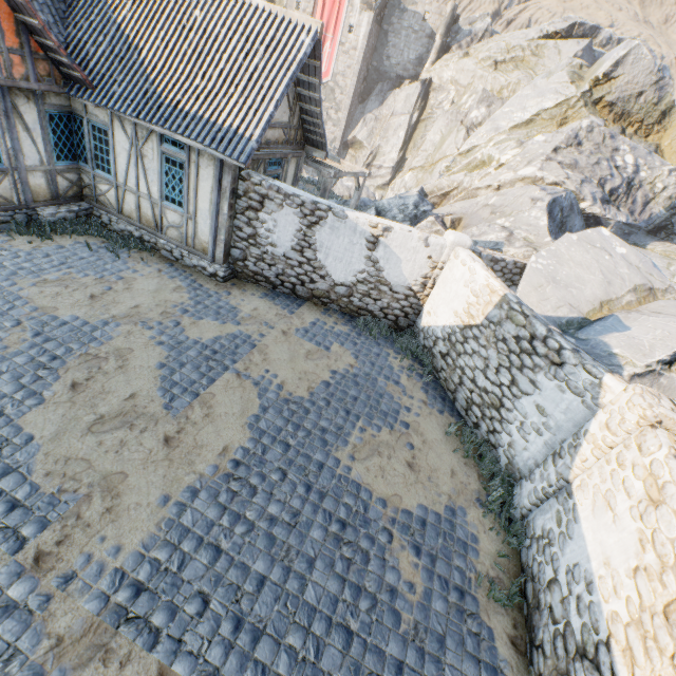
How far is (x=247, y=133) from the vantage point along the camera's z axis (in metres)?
7.82

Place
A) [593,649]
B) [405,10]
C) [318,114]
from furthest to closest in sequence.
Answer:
[405,10] > [318,114] > [593,649]

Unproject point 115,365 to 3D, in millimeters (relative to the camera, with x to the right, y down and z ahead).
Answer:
(-4289, 540, 6520)

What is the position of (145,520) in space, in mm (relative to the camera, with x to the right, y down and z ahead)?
(-2658, 2512, 4660)

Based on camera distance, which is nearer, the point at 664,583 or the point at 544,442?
the point at 664,583

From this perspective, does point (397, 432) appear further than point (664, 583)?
Yes

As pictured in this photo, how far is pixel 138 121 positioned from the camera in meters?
8.20

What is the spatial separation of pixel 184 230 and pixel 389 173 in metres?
29.6

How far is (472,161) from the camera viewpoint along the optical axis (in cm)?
1881

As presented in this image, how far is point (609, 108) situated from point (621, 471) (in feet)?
86.7

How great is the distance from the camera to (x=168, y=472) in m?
5.25

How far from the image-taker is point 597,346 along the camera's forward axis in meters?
6.66

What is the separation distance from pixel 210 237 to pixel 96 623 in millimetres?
8289

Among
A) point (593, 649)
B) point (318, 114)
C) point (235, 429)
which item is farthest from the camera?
point (318, 114)

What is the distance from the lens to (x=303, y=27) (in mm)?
8062

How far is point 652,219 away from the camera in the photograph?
16.6 metres

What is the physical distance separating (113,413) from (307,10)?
143 ft

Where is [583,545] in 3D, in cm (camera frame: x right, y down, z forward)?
(341, 288, 470)

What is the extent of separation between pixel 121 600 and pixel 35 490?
195 centimetres

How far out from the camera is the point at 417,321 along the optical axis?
33.9ft

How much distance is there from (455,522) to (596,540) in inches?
82.3

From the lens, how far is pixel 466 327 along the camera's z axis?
845 centimetres

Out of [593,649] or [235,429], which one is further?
[235,429]
